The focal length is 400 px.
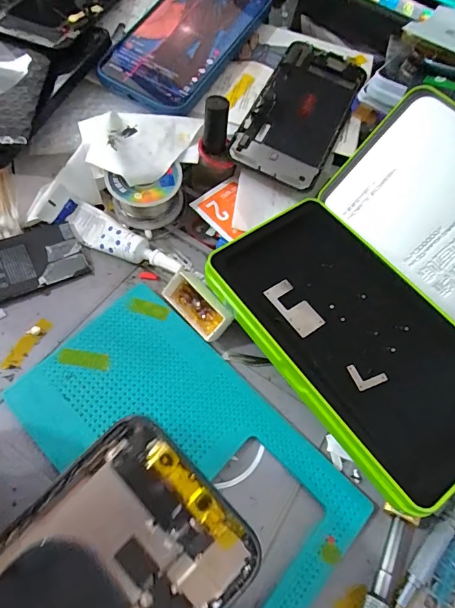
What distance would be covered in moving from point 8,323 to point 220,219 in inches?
6.35

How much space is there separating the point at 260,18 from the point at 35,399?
361 mm

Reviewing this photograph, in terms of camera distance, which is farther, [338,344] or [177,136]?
[177,136]

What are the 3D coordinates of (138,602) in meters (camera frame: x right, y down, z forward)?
(-0.031, 0.105, 0.140)

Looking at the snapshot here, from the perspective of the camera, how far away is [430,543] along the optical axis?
0.213m

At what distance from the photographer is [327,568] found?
207 mm

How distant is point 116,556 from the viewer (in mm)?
148

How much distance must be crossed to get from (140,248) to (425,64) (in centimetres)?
24.0

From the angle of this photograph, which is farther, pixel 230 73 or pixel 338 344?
pixel 230 73

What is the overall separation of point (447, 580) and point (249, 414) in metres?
0.136

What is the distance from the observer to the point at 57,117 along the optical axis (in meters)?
0.295

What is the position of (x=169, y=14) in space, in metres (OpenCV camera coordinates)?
(-0.049, -0.245, 0.336)

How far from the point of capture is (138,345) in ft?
0.838

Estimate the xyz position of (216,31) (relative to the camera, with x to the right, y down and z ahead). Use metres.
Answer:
(-0.010, -0.230, 0.335)

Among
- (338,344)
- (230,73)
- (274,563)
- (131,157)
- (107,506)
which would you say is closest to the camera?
(107,506)

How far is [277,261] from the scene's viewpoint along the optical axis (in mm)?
269

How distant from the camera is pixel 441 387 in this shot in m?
0.234

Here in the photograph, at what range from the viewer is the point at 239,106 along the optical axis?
1.051 feet

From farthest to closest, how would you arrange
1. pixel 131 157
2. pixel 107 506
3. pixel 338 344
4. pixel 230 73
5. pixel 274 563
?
pixel 230 73 → pixel 131 157 → pixel 338 344 → pixel 274 563 → pixel 107 506

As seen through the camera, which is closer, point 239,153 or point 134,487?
point 134,487

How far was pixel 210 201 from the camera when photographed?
11.85 inches

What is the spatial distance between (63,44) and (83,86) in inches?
1.26

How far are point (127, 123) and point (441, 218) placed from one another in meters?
0.234
